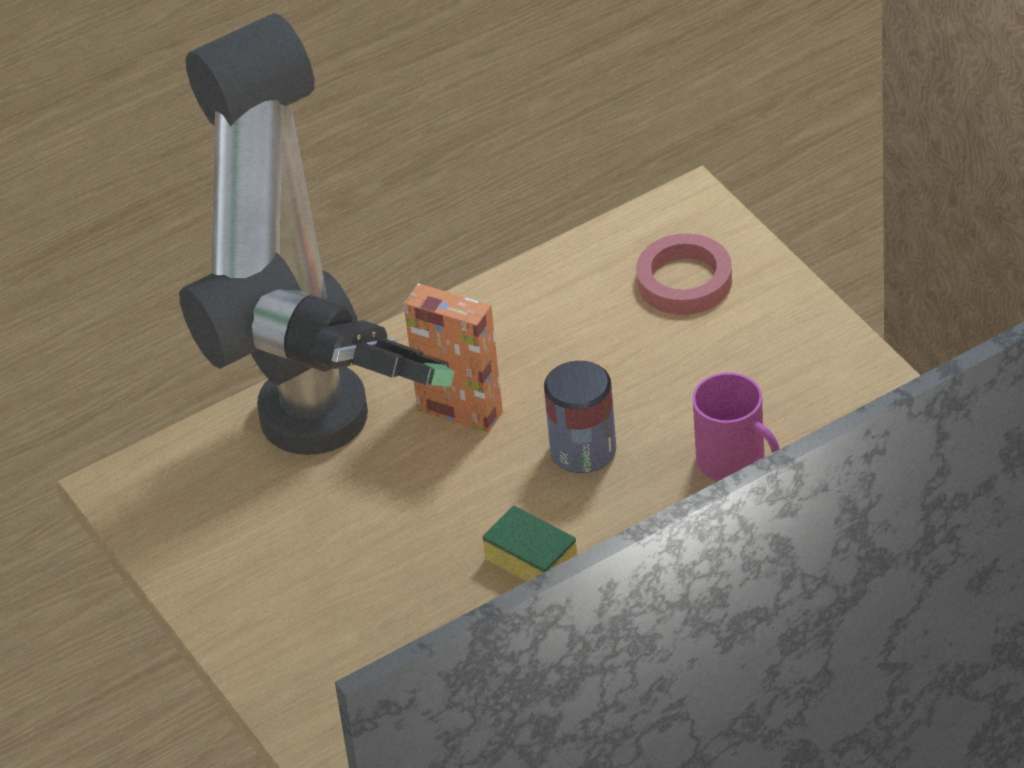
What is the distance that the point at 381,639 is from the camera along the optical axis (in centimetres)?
412.5

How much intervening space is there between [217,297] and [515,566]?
45.9cm

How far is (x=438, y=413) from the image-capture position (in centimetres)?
434.5

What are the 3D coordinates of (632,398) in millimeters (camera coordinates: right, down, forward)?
(135, 16, 4348)

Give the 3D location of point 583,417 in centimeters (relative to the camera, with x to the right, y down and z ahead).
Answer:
(7.8, 3.6, 420.5)

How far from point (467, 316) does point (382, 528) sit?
0.251 meters

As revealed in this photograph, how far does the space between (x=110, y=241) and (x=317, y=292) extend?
5.971 feet

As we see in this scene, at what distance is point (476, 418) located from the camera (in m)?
4.319

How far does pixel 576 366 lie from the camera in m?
4.235

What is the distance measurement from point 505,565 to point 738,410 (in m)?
0.320

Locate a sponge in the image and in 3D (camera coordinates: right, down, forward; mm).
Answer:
(527, 544), at (17, 172, 4154)

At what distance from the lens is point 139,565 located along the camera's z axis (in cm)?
422.6

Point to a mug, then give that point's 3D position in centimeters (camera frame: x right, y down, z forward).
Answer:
[729,425], at (23.5, 4.5, 418.2)

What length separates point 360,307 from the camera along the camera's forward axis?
5.828 meters

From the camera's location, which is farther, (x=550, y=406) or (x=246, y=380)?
(x=246, y=380)

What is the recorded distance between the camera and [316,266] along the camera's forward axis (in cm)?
418.4

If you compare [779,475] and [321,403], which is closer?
[779,475]

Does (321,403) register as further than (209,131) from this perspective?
No

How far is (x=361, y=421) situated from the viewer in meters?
4.332
